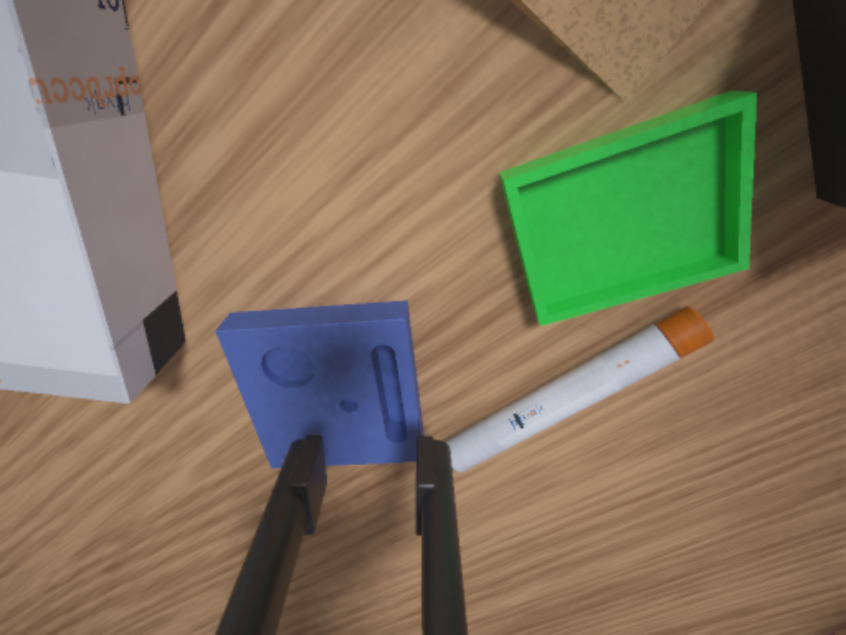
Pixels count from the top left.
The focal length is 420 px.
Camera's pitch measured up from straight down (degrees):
31
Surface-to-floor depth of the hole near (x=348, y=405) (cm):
0.6
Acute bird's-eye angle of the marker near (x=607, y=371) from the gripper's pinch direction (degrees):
41
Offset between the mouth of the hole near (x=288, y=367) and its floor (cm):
0.5
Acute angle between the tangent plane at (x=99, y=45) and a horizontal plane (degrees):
90
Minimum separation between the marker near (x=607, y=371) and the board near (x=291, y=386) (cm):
0.6
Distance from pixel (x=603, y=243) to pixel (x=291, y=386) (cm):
13.3
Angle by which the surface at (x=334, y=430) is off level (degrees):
0
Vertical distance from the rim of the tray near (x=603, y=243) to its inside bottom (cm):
0.8
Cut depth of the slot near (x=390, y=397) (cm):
1.3
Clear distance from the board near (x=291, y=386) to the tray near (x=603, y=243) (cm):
4.6
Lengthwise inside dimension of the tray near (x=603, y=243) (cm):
6.5
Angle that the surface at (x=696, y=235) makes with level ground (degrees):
0
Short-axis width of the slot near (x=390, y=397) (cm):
1.0
